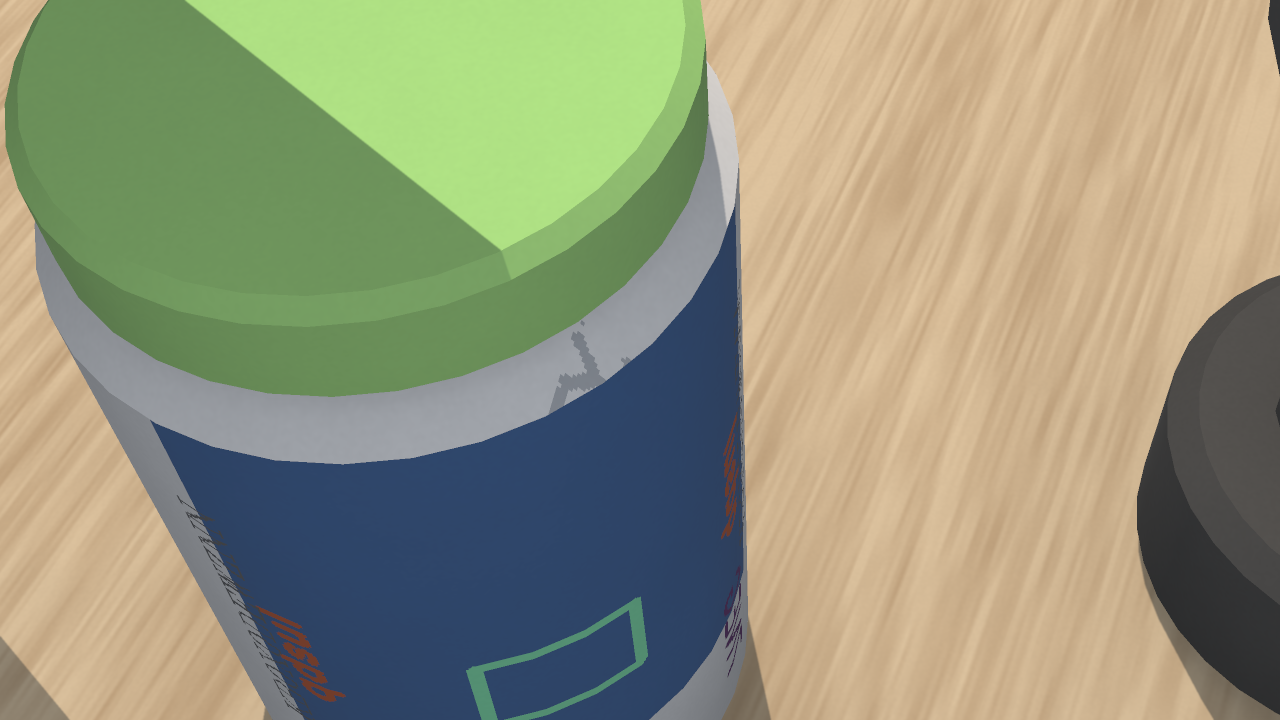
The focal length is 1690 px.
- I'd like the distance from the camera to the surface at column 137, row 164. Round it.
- about 16 cm
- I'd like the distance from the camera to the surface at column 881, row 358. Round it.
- about 31 cm
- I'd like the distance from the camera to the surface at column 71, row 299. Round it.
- about 18 cm
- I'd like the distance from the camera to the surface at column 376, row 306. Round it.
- about 15 cm
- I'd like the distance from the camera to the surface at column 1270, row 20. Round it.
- about 20 cm
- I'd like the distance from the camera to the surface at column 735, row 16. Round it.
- about 37 cm
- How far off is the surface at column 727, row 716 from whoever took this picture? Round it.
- about 27 cm
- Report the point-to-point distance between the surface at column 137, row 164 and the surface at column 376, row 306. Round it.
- about 3 cm
